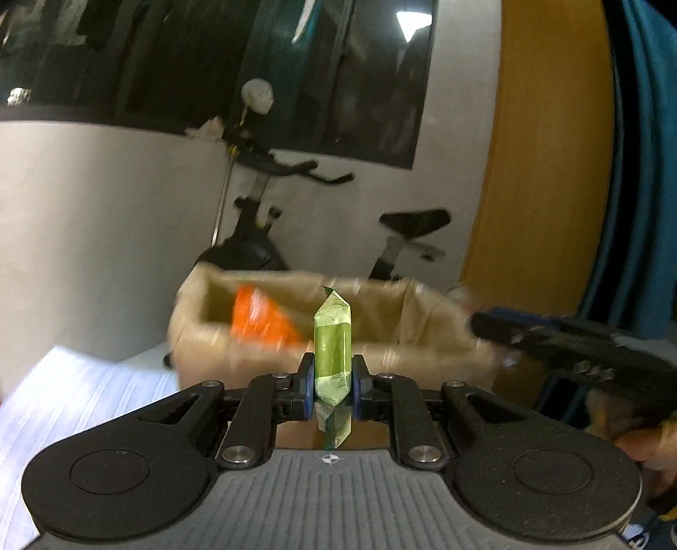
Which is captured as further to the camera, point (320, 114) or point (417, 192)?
point (320, 114)

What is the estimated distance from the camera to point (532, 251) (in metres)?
0.593

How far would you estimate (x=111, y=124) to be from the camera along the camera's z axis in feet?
2.912

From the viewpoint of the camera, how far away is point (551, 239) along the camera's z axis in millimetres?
569

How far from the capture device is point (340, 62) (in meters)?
1.315

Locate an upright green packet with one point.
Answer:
(332, 351)

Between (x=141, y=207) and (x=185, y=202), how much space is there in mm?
248

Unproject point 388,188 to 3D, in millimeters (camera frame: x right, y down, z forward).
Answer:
(233, -398, 1251)

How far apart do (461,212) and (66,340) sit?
161.5cm

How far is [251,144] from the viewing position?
3.872 ft

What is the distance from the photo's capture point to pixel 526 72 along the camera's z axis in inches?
19.52

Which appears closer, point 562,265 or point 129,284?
point 562,265

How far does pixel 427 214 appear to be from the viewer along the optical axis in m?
0.898

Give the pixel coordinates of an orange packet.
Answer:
(258, 320)

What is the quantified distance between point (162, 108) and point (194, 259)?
2.461ft

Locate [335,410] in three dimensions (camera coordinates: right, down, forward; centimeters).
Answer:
(0.2, 5.2, 12.5)

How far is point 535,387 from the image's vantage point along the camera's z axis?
64.0 cm

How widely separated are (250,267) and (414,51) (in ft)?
3.988

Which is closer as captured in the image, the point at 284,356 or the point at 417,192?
the point at 284,356
